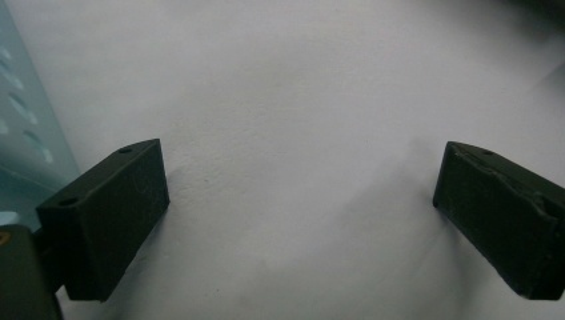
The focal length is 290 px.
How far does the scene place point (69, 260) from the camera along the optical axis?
0.187ft

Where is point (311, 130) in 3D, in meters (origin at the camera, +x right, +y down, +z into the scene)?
(0.011, -0.011, 0.109)

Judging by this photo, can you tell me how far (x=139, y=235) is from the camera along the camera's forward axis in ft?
0.242

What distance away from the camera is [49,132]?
8.8 cm

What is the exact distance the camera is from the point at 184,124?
0.109 m

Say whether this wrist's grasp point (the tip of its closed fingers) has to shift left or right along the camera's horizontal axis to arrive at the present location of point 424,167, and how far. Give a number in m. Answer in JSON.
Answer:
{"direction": "right", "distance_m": 0.041}

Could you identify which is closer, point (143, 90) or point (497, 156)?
point (497, 156)

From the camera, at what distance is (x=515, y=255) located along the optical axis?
6.1cm

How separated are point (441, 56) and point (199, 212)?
12.0cm

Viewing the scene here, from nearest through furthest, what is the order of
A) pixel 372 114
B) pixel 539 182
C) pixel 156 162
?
1. pixel 539 182
2. pixel 156 162
3. pixel 372 114

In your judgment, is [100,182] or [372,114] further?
[372,114]

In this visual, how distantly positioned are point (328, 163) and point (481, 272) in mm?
59

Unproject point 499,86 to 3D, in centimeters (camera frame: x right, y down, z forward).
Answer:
(9.1, -3.1, 12.0)

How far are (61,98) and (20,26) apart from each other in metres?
0.048

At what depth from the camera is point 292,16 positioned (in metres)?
0.134

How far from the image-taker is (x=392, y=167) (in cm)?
10.4

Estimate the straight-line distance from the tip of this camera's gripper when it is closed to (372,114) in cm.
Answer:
3.2

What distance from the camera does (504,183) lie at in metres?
0.063

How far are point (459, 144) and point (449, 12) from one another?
93mm

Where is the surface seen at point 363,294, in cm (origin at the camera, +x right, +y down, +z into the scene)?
(2.4, 4.0, 8.6)

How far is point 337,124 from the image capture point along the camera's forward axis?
111 mm

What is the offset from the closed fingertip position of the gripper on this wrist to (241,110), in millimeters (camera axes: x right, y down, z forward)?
(-26, -21, 1)

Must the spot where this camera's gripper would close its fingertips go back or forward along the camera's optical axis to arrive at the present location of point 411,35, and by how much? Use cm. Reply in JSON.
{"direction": "forward", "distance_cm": 1.9}

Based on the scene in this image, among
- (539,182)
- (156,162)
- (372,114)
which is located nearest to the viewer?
(539,182)

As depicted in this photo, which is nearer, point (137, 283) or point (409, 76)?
point (137, 283)

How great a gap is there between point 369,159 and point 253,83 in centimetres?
5.5

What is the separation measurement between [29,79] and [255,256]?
0.106 m
